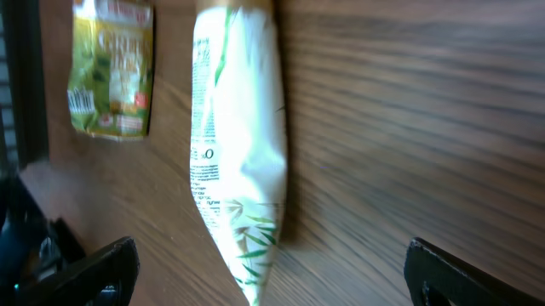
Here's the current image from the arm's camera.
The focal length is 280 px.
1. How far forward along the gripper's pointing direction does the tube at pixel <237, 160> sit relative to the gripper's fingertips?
About 8 cm.
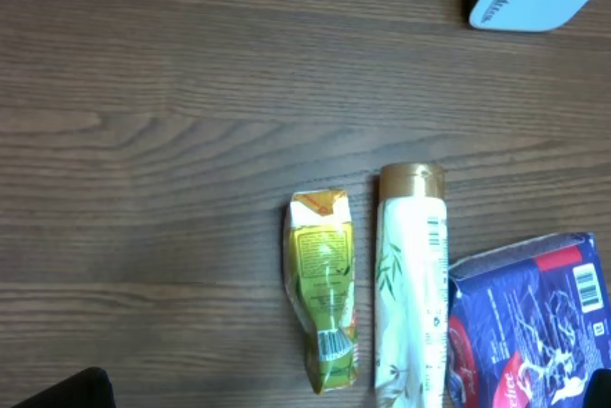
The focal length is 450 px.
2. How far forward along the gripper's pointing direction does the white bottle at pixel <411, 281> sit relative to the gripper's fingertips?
About 19 cm.
